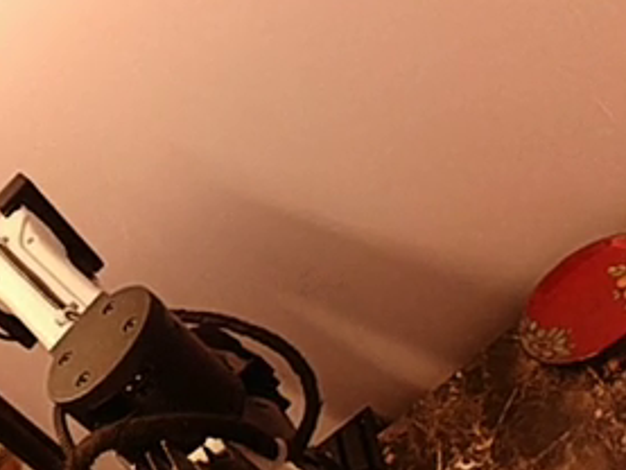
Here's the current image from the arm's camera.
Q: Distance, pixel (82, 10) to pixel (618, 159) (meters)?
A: 0.545 meters.
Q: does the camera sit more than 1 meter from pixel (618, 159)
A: No.
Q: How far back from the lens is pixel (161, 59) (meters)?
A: 0.684 meters.
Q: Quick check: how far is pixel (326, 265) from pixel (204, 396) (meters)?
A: 0.477 meters.
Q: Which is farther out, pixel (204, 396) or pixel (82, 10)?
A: Pixel (82, 10).
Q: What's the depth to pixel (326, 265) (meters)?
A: 0.759 meters.
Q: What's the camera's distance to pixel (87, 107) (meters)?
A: 0.690 meters.
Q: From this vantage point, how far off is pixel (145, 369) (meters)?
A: 0.274 meters.
